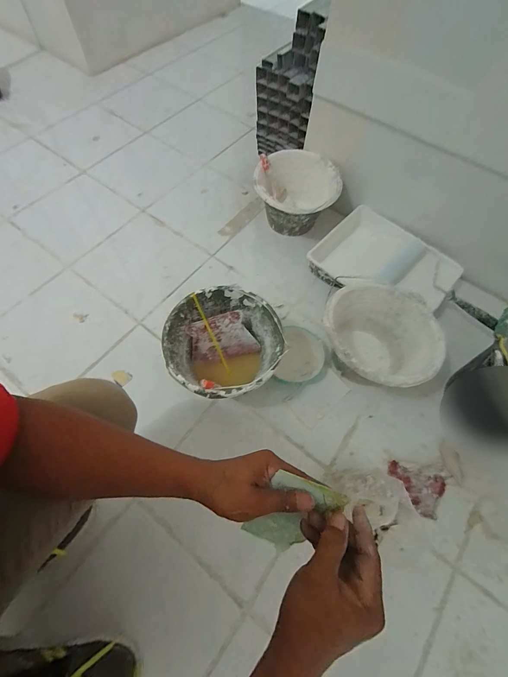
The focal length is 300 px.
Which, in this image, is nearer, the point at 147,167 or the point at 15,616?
the point at 15,616

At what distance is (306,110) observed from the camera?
0.893 m

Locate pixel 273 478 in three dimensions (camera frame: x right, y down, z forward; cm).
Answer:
(2.2, 15.8, 33.6)

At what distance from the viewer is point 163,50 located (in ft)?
4.766

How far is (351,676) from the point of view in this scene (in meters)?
0.534

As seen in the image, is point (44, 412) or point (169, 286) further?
point (169, 286)

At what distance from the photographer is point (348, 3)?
0.651 m

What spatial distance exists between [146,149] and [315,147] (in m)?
0.665

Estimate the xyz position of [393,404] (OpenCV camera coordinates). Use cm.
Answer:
(35.8, 16.9, 76.5)

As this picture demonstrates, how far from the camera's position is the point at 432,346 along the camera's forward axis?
66.9 centimetres

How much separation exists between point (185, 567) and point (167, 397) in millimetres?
351

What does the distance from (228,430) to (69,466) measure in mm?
419

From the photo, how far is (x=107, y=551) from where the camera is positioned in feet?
1.963

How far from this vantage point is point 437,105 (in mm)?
711

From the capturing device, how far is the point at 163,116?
129.6 centimetres

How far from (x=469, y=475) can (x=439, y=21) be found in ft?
3.161

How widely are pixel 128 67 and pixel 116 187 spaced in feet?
2.442

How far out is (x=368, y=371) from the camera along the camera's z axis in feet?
2.010

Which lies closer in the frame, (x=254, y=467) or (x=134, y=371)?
(x=254, y=467)

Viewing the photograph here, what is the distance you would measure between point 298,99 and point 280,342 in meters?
0.757

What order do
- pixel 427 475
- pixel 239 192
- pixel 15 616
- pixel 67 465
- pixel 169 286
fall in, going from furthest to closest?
pixel 239 192 > pixel 169 286 > pixel 427 475 > pixel 15 616 > pixel 67 465

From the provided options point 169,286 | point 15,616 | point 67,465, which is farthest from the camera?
point 169,286

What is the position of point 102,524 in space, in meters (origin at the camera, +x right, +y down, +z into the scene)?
(-0.311, 0.381, 0.610)
